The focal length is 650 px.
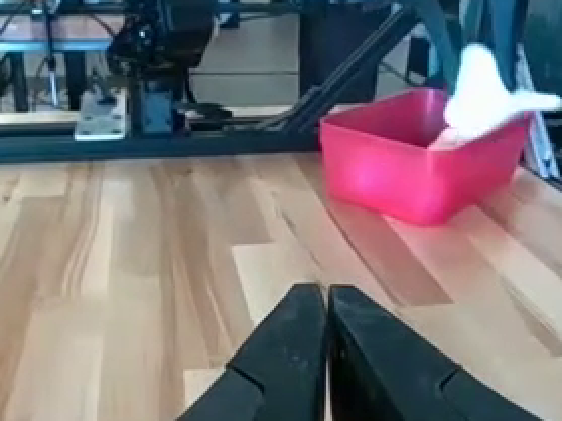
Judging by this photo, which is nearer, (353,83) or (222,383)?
(222,383)

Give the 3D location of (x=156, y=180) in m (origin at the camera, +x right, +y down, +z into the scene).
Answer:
(-0.116, -0.028, 0.603)

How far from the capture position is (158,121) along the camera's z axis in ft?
2.13

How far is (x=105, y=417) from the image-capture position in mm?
315

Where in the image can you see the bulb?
(490, 91)

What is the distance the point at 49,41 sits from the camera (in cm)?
157.4

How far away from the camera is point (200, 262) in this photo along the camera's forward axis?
462 millimetres

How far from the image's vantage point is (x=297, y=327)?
0.281ft

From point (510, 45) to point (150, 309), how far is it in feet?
0.92

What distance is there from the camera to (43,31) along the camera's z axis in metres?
1.57

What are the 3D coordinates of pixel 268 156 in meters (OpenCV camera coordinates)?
(-0.013, -0.056, 0.669)

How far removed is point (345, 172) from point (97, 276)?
0.733 ft

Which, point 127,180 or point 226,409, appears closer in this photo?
point 226,409

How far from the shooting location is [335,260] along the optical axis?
1.545ft

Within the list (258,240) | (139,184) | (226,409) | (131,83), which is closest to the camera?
(226,409)

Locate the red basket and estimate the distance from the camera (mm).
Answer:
[415, 168], 503 mm

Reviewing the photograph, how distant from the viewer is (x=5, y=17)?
155.5 cm

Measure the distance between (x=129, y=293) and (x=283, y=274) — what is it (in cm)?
10.4

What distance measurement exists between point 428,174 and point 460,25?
0.390ft
